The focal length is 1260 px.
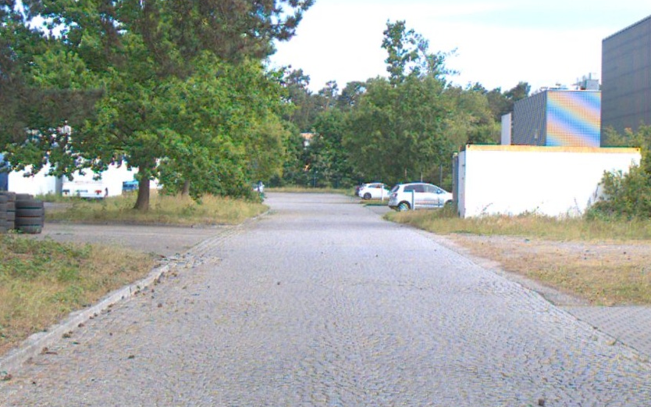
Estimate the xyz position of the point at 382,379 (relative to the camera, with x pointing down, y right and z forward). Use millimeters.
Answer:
(1356, 458, 10216)

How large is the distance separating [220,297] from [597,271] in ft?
30.4

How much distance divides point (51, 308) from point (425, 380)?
5.10 metres

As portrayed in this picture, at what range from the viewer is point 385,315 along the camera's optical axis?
1488 cm

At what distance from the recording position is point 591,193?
1732 inches

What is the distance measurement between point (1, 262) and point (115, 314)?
358cm

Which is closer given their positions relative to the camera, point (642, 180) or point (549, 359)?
point (549, 359)

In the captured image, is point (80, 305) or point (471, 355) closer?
point (471, 355)

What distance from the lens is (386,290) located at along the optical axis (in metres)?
18.6

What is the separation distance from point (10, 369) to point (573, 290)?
1073cm

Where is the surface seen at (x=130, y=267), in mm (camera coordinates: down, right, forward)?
(975, -3096, 20051)

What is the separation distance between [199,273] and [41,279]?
6.06 m

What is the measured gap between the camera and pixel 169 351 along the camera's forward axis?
458 inches

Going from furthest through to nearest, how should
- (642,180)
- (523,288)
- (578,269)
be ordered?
1. (642,180)
2. (578,269)
3. (523,288)

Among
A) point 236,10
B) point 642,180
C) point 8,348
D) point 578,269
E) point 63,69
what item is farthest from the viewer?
point 642,180

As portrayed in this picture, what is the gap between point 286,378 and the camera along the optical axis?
10.1m

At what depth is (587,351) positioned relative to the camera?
1211 centimetres

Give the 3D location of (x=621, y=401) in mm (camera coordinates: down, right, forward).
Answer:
(1404, 2208, 9420)

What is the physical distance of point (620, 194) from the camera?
4353 cm

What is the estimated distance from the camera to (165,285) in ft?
64.8

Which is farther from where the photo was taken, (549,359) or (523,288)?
(523,288)

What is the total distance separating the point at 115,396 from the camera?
9297 millimetres

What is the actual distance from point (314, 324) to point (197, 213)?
3291cm
